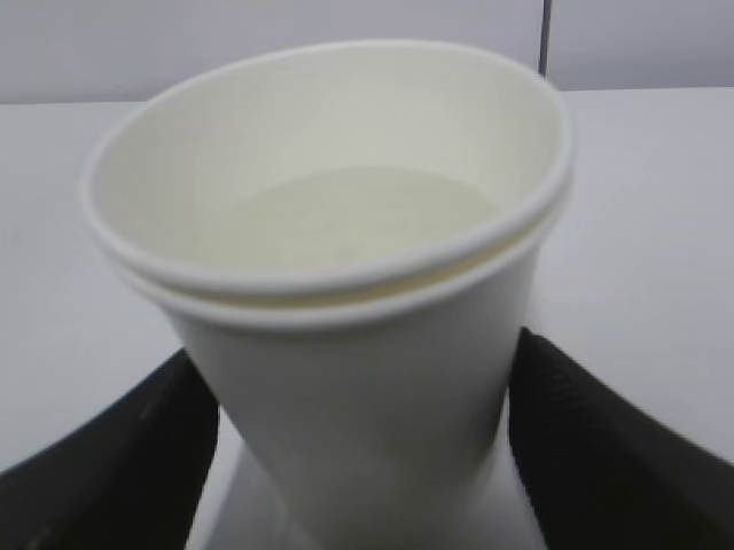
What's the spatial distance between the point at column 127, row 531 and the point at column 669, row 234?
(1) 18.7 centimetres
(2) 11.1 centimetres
1
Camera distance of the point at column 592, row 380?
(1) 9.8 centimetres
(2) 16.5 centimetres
1
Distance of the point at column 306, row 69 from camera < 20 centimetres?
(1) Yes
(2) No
1
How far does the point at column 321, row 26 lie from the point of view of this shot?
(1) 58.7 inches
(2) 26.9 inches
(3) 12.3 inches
3
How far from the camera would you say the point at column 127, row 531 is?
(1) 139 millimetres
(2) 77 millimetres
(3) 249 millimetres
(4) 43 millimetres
2
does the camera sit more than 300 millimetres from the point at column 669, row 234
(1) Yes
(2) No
2
